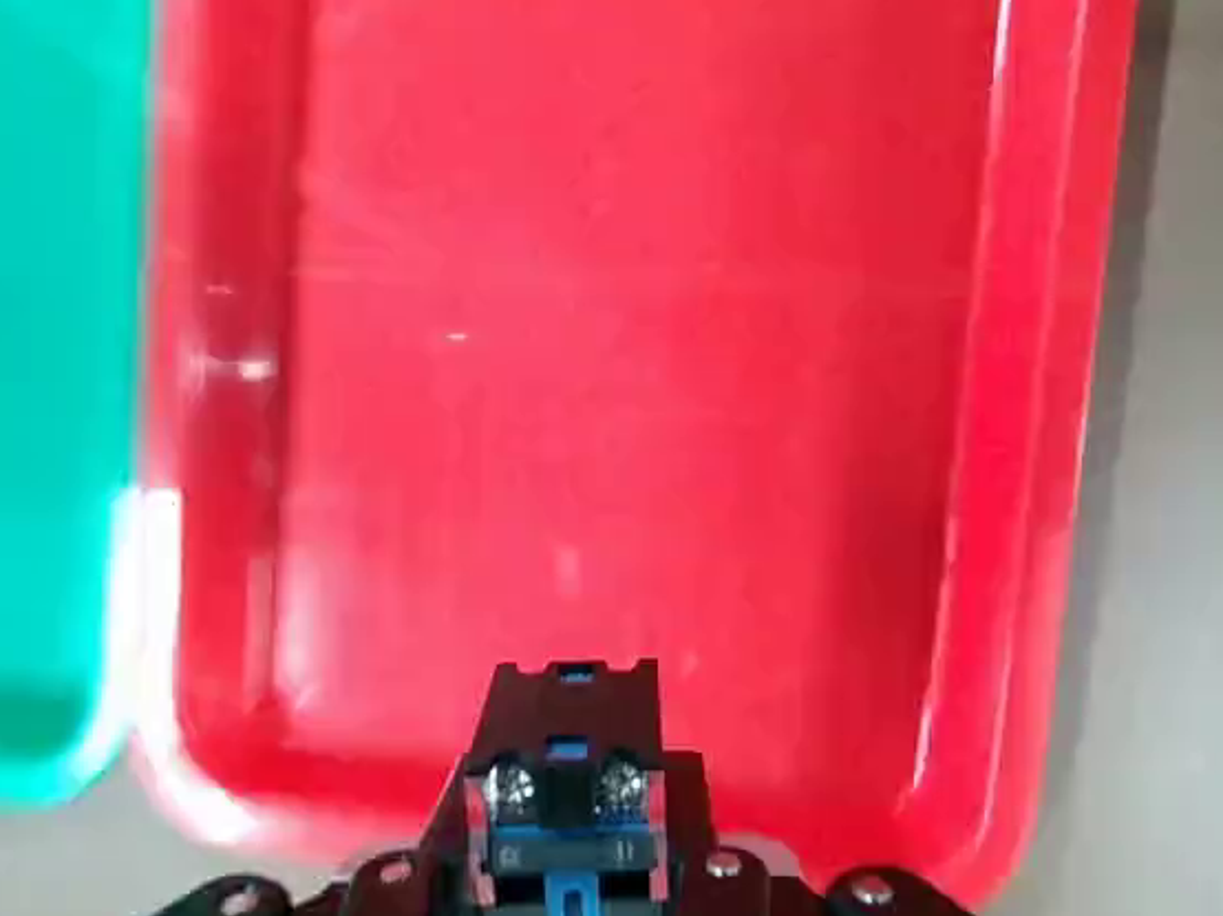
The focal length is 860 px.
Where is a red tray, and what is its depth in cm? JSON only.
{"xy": [623, 310], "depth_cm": 25.8}
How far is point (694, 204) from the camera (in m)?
0.25
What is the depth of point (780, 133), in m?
0.25
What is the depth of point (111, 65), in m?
0.26
